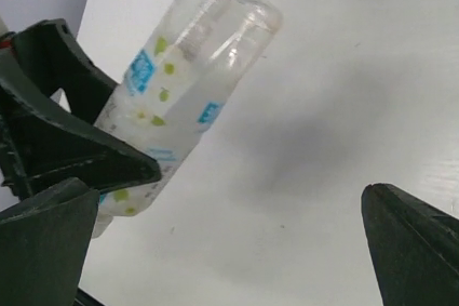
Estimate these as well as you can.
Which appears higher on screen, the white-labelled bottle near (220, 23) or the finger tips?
The white-labelled bottle near (220, 23) is higher in the photo.

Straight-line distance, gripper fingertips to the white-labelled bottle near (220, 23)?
I'd put it at 5.6in.

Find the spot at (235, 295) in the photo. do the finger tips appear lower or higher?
The finger tips are higher in the photo.

